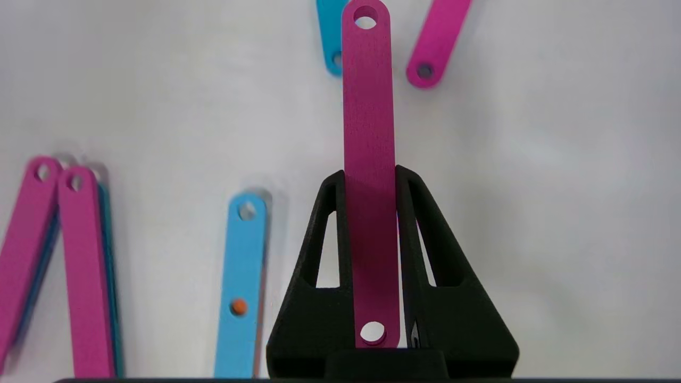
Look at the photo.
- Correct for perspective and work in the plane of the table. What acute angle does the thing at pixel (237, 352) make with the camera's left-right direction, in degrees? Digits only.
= 86
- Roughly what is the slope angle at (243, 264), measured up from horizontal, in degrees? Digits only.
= 2
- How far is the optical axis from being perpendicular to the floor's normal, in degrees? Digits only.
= 84
